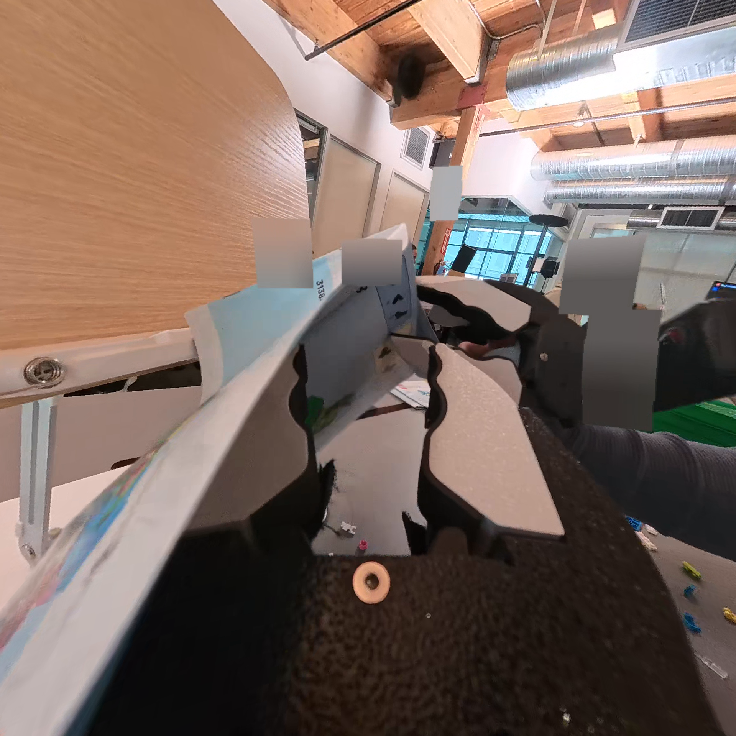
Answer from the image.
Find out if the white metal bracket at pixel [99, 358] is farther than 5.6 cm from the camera yep
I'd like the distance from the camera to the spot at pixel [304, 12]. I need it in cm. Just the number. 307.5
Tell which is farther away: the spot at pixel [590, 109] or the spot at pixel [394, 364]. spot at pixel [590, 109]
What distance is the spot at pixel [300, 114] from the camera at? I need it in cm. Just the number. 351.0
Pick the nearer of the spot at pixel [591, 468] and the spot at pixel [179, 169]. spot at pixel [179, 169]
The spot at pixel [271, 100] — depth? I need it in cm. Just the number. 26.8
